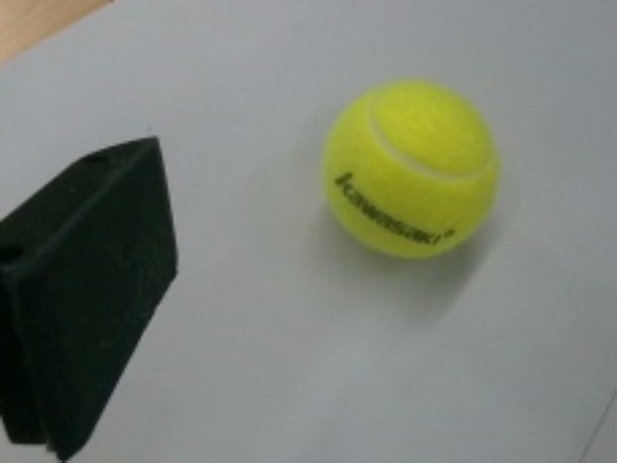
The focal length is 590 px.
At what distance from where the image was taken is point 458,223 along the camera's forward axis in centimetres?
20.0

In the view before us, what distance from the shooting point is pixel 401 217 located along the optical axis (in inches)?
7.74

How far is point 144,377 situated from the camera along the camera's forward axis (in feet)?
0.692

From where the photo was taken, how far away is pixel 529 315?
227 mm

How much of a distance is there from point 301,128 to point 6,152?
12.3 centimetres

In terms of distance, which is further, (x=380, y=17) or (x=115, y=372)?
(x=380, y=17)

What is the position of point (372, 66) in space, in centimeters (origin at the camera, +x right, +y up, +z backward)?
(3.3, 8.4, -29.6)

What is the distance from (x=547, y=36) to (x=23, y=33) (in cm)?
28.6

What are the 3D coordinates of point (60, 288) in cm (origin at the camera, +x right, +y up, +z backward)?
(-2.9, -0.7, -7.3)

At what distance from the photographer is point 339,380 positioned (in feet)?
0.695

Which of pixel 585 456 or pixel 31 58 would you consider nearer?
pixel 585 456

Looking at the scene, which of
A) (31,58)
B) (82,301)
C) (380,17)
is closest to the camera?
(82,301)

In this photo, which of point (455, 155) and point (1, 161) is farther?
point (1, 161)

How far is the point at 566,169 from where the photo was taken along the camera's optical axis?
0.872 ft

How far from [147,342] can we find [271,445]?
58mm

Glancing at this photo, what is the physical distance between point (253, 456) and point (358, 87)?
176 millimetres

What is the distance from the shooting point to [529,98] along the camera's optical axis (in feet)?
0.947

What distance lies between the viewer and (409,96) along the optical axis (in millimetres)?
200

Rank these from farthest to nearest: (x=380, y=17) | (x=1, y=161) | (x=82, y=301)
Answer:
(x=380, y=17)
(x=1, y=161)
(x=82, y=301)

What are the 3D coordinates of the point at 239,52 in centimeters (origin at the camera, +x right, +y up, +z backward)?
(-3.3, 8.9, -29.7)

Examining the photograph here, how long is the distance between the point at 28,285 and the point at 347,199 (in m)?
0.145

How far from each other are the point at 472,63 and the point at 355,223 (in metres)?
0.143

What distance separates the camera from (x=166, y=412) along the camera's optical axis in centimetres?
20.5
